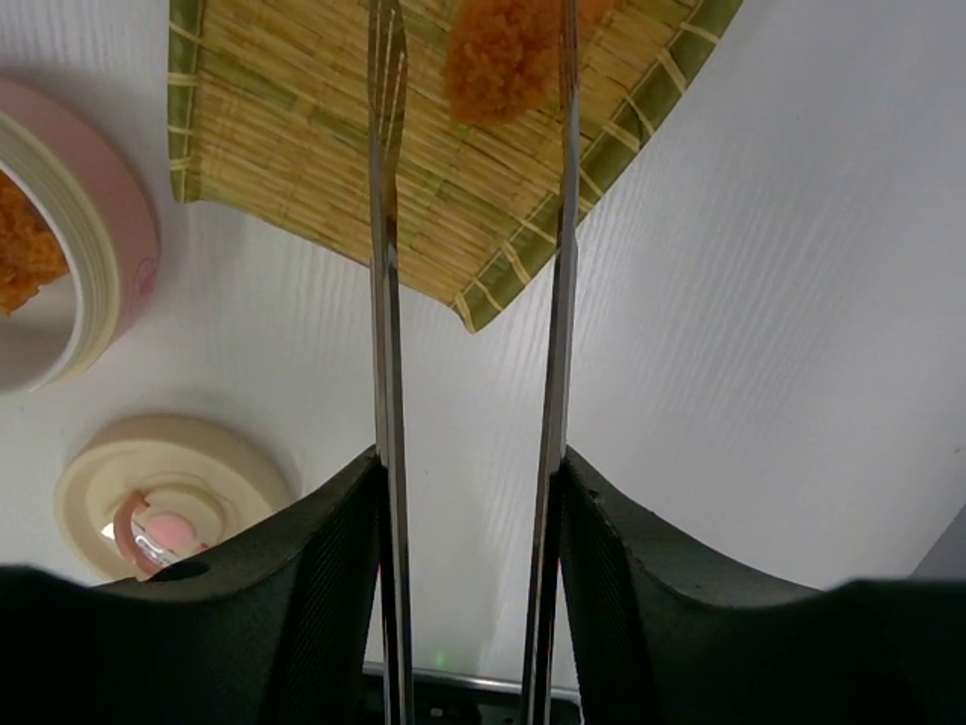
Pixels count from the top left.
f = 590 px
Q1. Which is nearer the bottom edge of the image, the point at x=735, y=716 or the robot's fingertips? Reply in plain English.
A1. The point at x=735, y=716 is closer to the bottom edge than the robot's fingertips.

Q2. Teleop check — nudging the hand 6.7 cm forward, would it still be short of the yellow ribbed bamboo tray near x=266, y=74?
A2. Yep.

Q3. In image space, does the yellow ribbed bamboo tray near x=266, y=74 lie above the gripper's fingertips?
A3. Yep.

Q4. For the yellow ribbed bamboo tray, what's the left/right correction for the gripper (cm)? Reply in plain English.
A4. The TCP must translate sideways to align with the yellow ribbed bamboo tray, by 7.0 cm to the left.

